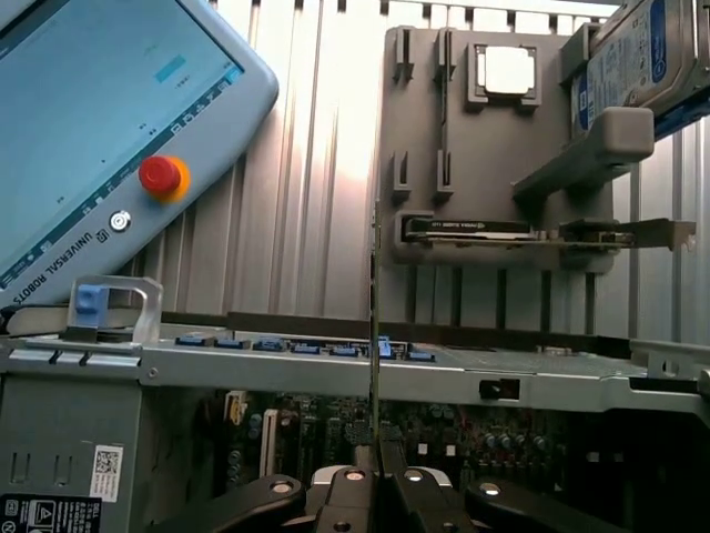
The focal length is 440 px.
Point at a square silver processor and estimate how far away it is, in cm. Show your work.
Pixel: (506, 67)
Edge pixels: (477, 71), (534, 71)
Apparent size = 534 - 477 = 57 px
Actual size: about 5.0 cm
Distance from the camera = focal length * actual size / apparent size = 440 * 5.0 / 57 = 38.6 cm
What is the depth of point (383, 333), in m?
0.362
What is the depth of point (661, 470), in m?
0.313
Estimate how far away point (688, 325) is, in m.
0.389
